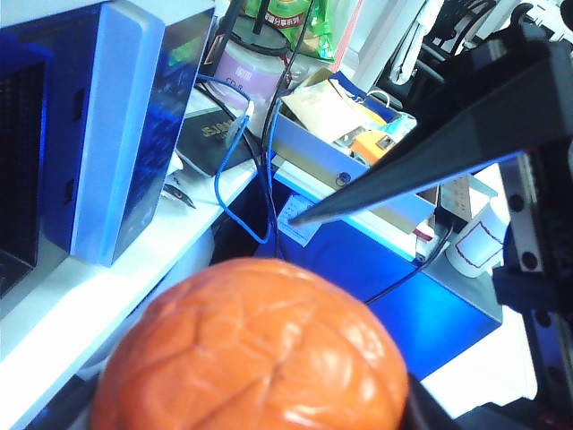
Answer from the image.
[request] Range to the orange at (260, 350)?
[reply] About 77 mm.
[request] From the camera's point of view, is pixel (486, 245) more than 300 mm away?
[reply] Yes.
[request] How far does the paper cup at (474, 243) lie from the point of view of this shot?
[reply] About 649 mm.
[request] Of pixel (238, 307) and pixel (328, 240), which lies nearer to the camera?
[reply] Pixel (238, 307).
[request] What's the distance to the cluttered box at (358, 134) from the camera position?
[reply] About 700 mm.
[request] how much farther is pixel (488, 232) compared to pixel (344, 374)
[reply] About 552 mm.
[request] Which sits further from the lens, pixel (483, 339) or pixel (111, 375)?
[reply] Pixel (483, 339).
